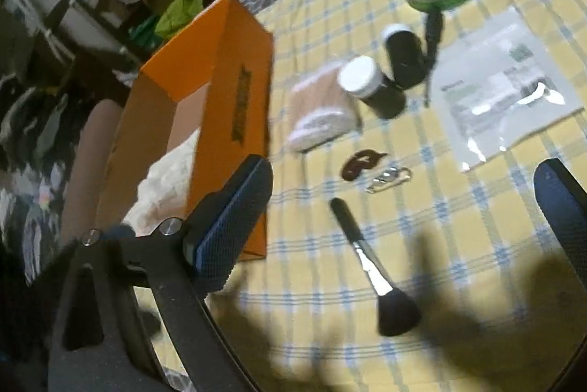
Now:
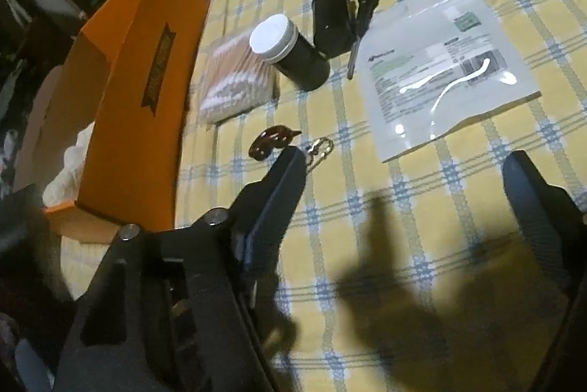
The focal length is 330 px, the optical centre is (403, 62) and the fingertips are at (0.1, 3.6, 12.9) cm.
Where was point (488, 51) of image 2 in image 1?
[540, 77]
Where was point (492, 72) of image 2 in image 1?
[545, 93]
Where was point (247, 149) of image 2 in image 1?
[337, 172]
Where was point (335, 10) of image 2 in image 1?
[408, 49]
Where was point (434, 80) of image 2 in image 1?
[499, 103]
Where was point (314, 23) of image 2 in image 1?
[389, 61]
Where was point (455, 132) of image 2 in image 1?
[519, 144]
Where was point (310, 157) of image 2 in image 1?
[397, 174]
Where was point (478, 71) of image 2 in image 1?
[534, 93]
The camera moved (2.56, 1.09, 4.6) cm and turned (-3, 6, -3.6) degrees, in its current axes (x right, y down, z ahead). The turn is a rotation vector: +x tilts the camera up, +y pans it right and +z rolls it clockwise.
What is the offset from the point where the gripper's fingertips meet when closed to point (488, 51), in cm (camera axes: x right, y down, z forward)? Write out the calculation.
Match in image 1: (540, 77)
Lens distortion: too large to triangulate
Depth by eye ≈ 19.5 cm
Right of the camera = (x - centre x) * depth / focal length = (488 - 403) * 19.5 / 330 = 5.0 cm
Down from the camera = (y - centre y) * depth / focal length = (51 - 62) * 19.5 / 330 = -0.7 cm
From the fingertips = (right, down, depth) - fingertips = (5.0, -0.7, 19.5) - (0.1, 3.6, 12.9) = (4.9, -4.3, 6.6) cm
Between the fingers? no
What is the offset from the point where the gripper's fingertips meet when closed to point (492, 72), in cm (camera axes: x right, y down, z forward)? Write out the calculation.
Match in image 1: (545, 93)
Lens distortion: too large to triangulate
Depth by eye ≈ 18.8 cm
Right of the camera = (x - centre x) * depth / focal length = (492 - 403) * 18.8 / 330 = 5.1 cm
Down from the camera = (y - centre y) * depth / focal length = (72 - 62) * 18.8 / 330 = 0.6 cm
From the fingertips = (right, down, depth) - fingertips = (5.1, 0.6, 18.8) - (0.1, 3.6, 12.9) = (5.0, -3.0, 5.9) cm
Between the fingers? no
